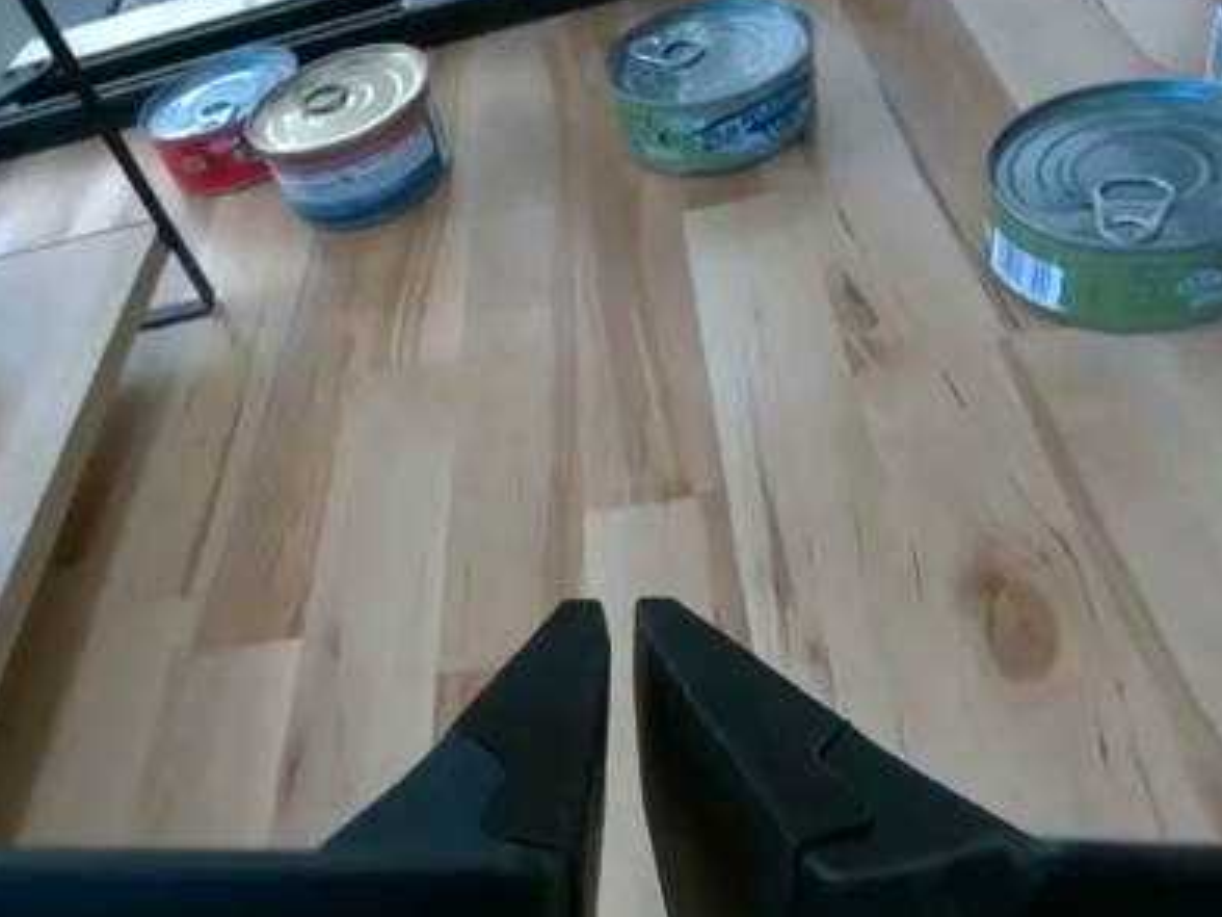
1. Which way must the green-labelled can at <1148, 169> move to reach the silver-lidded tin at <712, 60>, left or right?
Left.
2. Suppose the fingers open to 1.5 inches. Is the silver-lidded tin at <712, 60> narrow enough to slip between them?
No.
